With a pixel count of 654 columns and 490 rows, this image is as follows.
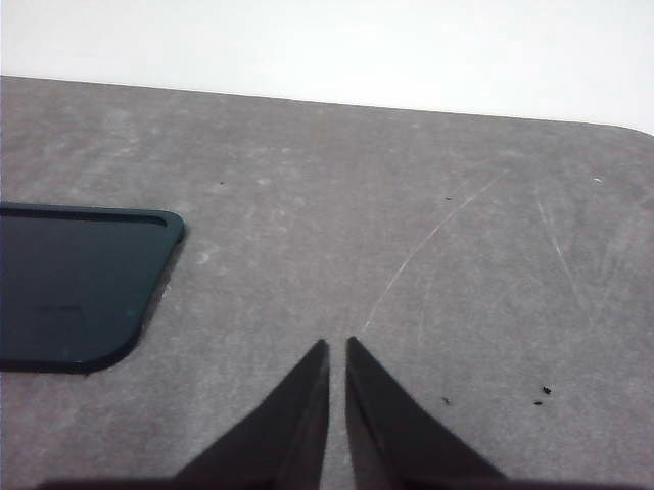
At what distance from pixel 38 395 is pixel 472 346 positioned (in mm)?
245

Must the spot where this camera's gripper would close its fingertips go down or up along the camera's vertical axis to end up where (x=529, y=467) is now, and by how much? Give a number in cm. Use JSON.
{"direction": "down", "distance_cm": 8.0}

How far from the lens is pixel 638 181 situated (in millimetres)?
547

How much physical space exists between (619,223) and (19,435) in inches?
19.69

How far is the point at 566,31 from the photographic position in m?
0.64

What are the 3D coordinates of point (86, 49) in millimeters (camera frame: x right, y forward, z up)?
(-346, 643, 271)

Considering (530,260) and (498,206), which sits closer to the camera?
(530,260)

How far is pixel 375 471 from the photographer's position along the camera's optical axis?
0.08 m

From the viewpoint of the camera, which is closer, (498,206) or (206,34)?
(498,206)

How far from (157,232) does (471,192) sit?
0.31 m

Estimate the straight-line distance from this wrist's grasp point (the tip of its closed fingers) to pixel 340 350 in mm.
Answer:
160

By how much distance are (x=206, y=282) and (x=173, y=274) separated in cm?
2.5

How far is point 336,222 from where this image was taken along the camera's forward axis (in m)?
0.41

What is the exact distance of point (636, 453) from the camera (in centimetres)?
23.8

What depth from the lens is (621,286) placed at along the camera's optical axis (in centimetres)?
36.3

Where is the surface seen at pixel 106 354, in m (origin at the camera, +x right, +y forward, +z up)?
(-0.124, 0.251, -0.060)

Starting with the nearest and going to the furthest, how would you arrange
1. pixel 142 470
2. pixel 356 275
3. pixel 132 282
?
pixel 142 470, pixel 132 282, pixel 356 275

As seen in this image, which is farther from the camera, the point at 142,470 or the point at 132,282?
the point at 132,282

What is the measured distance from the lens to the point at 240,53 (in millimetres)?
650

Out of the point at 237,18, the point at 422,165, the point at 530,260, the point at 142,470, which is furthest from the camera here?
the point at 237,18

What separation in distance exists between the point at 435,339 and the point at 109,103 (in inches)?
20.72

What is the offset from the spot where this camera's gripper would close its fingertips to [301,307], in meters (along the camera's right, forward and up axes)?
(-0.023, 0.185, -0.013)

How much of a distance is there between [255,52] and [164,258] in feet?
1.40

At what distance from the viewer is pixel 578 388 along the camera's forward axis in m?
0.27

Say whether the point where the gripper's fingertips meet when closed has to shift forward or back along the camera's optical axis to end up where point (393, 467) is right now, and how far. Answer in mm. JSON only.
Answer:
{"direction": "back", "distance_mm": 54}

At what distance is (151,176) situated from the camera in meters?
0.44

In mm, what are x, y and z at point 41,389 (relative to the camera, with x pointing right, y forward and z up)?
(-151, 238, -75)
